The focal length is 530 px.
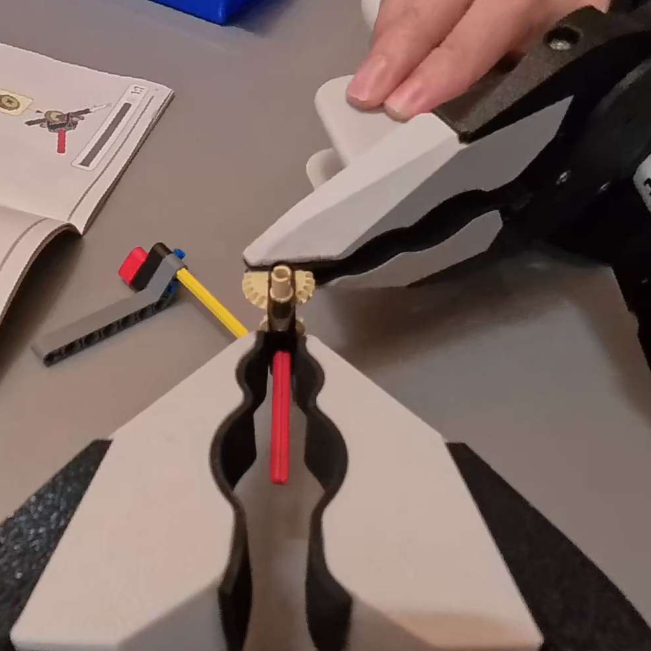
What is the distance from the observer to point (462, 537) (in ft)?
0.251

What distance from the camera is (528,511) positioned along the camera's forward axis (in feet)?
0.270

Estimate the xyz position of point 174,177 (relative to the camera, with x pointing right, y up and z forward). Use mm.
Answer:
(-79, 73, 281)

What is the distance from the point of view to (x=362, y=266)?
0.173m

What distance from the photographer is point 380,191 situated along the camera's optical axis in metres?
0.156

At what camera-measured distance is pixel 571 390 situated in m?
0.251

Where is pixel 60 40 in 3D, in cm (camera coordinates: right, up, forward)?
(-16.5, 17.2, 34.3)

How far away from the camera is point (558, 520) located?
202mm

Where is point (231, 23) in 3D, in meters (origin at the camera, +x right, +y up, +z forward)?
(-0.071, 0.213, 0.416)

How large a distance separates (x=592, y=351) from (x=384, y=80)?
172mm

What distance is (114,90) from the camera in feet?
1.042

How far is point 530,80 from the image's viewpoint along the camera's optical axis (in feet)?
0.511

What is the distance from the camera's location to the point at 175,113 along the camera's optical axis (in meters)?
0.321
